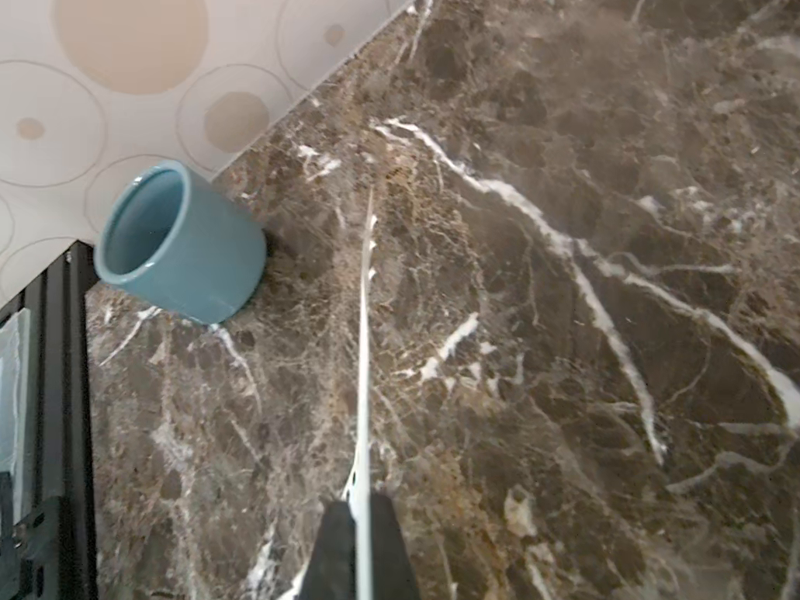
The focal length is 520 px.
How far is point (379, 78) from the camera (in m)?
0.363
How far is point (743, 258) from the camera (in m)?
0.205
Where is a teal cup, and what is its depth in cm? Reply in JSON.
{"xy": [181, 248], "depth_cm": 28.1}
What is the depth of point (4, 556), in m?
0.318
